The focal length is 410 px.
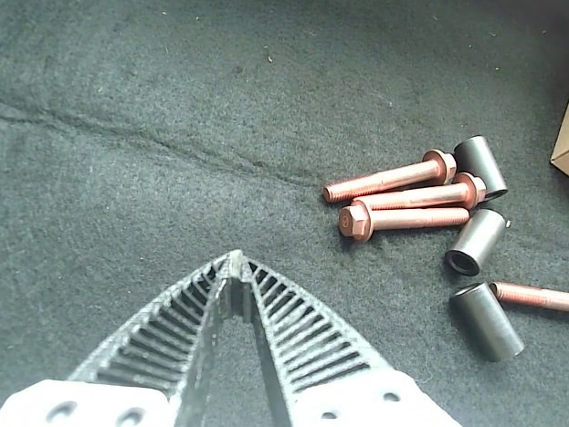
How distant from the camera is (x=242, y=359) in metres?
0.211

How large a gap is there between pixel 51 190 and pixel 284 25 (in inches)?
7.45

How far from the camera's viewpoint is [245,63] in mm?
269

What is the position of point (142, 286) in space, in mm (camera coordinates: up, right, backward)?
(-37, -72, -209)

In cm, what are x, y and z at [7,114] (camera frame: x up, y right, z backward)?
(5.3, -14.9, -21.9)

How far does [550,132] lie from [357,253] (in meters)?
0.207

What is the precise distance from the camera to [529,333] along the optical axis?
253 millimetres

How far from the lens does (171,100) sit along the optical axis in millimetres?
245

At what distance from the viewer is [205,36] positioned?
269mm

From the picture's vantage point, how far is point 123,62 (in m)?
0.246

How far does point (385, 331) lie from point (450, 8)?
28.5cm

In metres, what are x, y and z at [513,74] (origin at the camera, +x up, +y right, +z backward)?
(0.115, 0.190, -0.346)

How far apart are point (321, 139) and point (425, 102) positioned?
0.307 ft

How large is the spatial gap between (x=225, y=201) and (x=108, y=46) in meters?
0.120

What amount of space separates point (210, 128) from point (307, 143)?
6.1cm

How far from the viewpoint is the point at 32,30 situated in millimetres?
239

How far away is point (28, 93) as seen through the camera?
0.739 ft

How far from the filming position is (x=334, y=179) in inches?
10.15

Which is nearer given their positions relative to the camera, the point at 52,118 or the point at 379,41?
the point at 52,118
